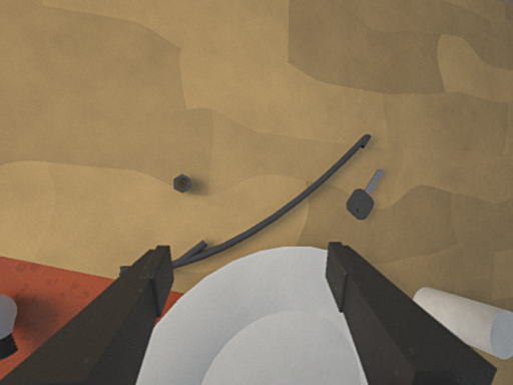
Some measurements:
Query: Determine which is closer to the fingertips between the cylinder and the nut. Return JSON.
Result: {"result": "nut"}
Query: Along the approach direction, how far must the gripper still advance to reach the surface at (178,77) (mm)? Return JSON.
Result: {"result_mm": 138}
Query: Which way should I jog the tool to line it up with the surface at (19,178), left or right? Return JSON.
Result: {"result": "left"}
